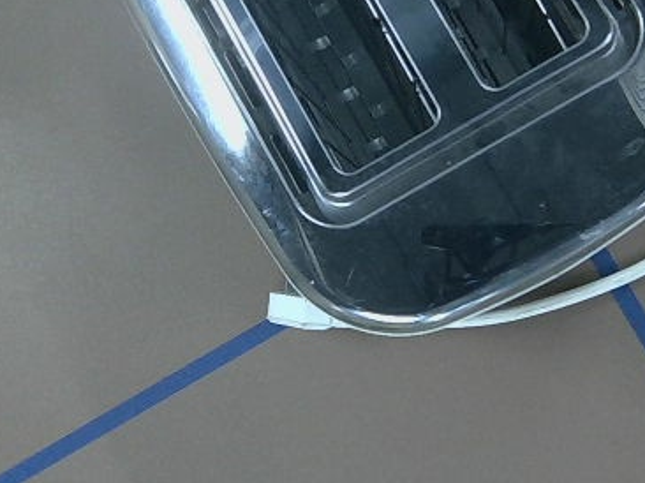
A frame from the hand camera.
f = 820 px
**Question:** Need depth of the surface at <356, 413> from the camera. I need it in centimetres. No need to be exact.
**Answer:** 44

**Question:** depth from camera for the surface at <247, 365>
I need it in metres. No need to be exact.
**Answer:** 0.45

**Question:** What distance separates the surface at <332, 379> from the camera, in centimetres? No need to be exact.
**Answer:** 44

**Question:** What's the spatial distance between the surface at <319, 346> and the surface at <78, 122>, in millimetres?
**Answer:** 188

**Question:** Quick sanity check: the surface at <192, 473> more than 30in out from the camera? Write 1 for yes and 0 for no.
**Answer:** 0

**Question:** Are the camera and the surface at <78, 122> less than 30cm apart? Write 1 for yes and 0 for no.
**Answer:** 0

